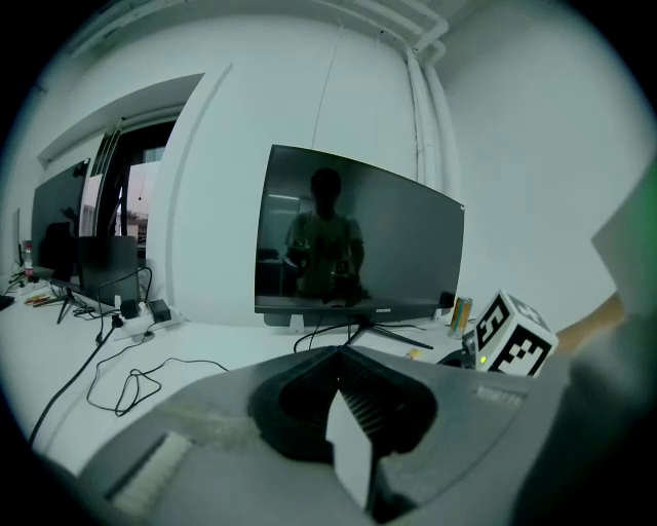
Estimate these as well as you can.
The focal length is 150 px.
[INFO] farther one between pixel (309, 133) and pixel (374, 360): Pixel (309, 133).
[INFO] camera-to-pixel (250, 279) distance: 474 millimeters.
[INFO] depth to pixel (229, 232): 442 millimeters.
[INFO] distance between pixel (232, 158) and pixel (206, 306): 515 millimeters.
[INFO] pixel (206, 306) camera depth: 438 millimeters.
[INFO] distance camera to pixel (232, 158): 413 millimeters.
